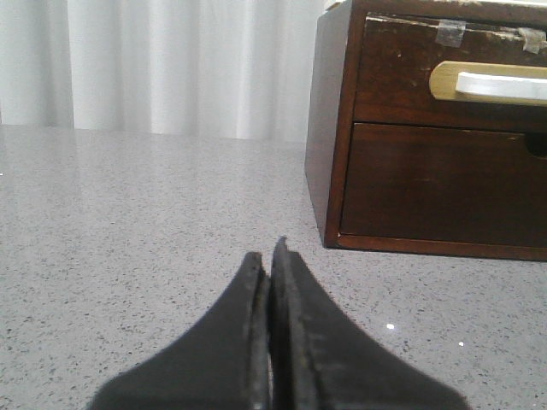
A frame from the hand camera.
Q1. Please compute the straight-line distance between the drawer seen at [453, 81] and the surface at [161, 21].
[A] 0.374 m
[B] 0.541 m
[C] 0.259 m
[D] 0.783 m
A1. B

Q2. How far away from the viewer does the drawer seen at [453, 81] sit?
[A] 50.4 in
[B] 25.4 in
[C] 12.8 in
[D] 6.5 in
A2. C

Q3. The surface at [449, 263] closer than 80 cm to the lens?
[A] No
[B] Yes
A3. B

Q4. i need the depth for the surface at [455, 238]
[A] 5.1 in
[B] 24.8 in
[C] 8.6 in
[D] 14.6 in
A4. D

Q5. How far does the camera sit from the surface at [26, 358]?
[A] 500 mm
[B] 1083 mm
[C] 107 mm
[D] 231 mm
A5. D

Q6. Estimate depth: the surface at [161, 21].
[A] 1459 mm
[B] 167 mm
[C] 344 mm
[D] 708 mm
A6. D

